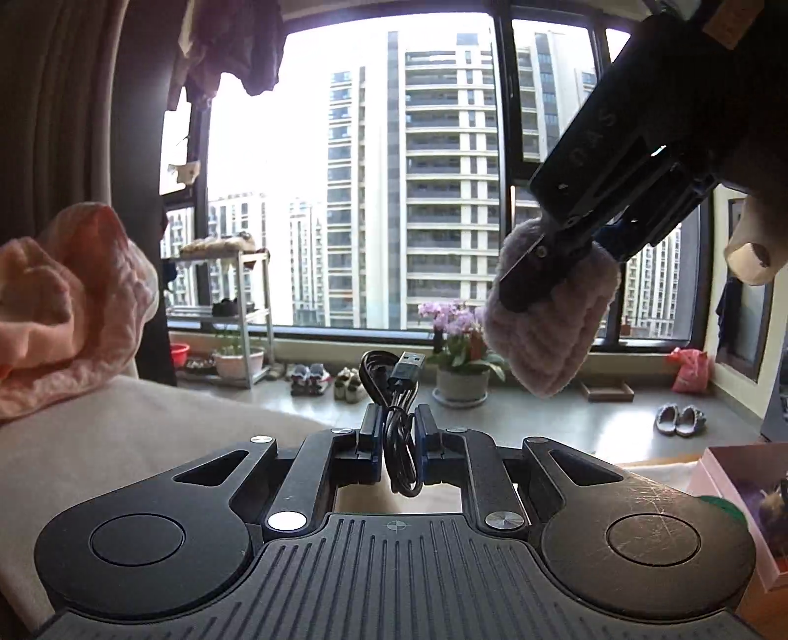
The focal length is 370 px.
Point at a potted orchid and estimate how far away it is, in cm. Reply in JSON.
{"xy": [463, 358], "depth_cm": 172.7}
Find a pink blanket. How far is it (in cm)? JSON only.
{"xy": [88, 336], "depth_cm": 25.9}
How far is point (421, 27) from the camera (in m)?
1.717
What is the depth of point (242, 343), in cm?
187.8
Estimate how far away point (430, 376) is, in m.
2.054
